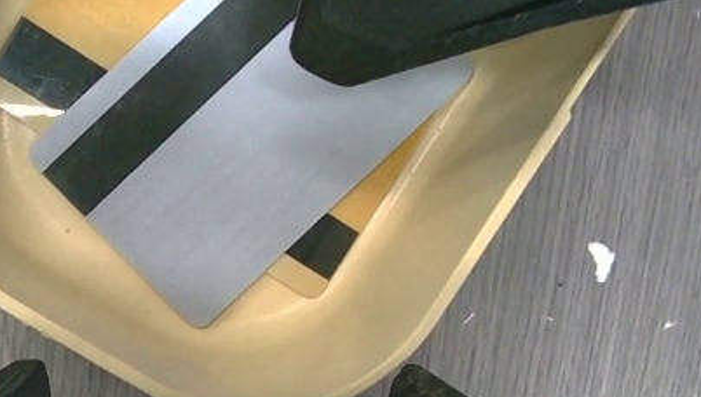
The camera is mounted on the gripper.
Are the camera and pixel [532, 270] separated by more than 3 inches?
yes
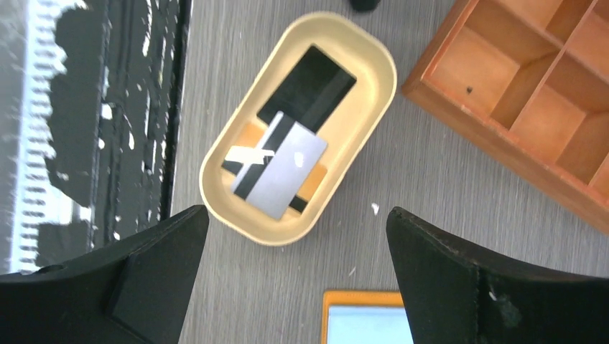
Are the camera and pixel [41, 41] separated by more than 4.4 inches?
yes
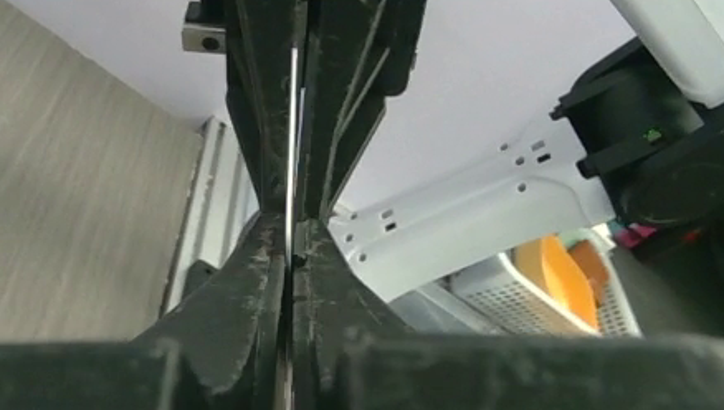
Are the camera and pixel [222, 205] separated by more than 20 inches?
yes
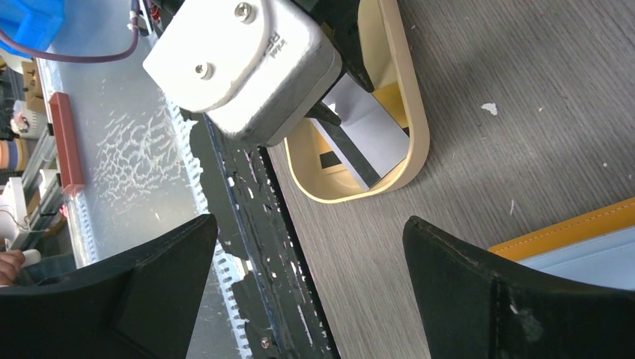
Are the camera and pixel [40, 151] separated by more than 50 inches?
no
